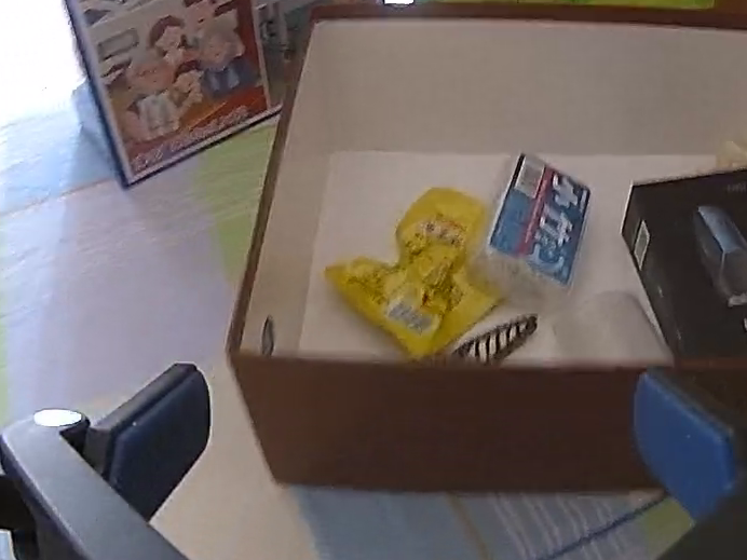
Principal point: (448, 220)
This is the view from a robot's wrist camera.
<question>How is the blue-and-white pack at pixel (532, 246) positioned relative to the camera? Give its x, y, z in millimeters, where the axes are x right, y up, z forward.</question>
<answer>60, -35, 434</answer>
